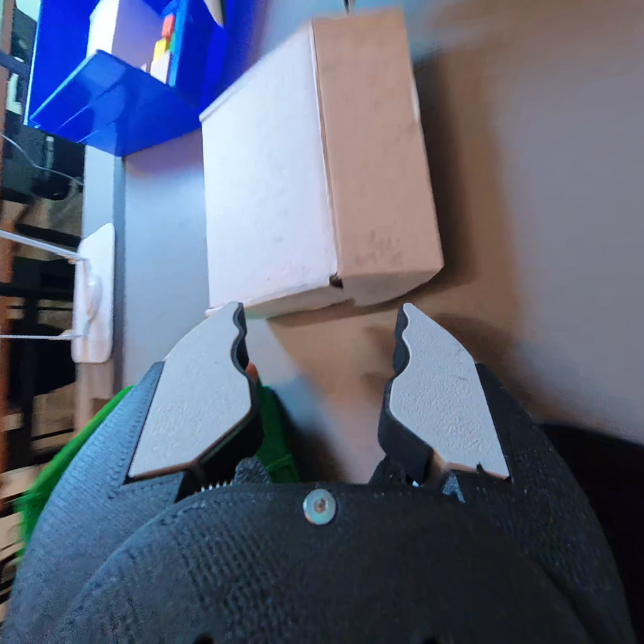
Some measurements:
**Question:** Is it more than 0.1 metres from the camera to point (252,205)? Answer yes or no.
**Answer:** yes

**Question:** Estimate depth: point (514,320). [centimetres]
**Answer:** 13.5

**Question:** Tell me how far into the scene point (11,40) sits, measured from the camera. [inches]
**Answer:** 51.5

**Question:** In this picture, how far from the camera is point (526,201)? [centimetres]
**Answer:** 13.6

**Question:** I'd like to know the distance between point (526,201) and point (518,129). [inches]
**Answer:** 1.5

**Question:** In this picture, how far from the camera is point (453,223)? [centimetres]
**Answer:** 15.4

